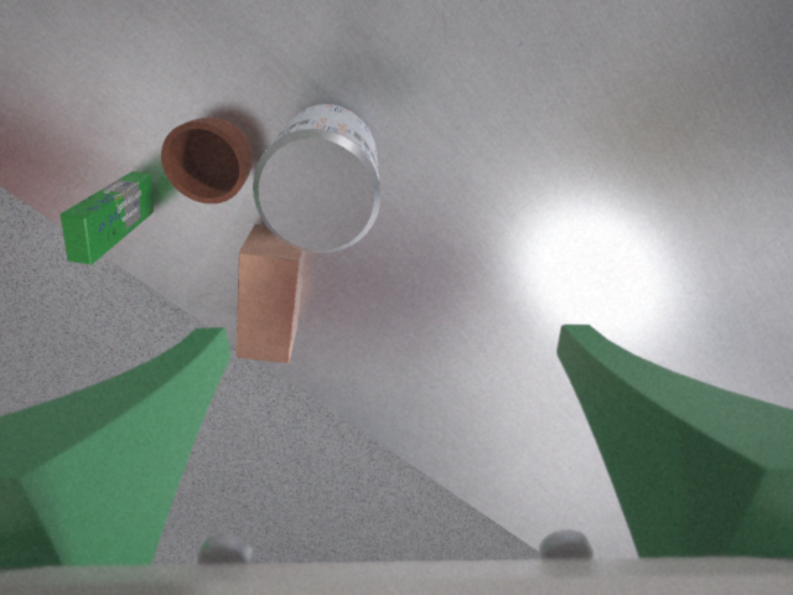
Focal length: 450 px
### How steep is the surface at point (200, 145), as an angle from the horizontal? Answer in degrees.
0

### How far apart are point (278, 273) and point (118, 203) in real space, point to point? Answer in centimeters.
11.5

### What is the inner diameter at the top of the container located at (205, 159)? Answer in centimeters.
4.8

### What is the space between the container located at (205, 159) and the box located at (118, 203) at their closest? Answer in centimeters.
3.0

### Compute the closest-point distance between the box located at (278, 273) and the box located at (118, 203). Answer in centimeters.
8.1

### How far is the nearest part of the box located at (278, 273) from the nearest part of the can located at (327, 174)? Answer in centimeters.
3.2

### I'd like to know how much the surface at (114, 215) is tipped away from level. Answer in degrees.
90

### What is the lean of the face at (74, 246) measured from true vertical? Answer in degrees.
90

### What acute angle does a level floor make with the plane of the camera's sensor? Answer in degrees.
31

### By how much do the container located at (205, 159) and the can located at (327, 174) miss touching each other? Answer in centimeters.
1.9

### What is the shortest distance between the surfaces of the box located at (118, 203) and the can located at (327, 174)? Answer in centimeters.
10.3

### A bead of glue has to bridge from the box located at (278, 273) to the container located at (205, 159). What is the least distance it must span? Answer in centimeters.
3.4

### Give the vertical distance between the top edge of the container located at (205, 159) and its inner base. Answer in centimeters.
3.7

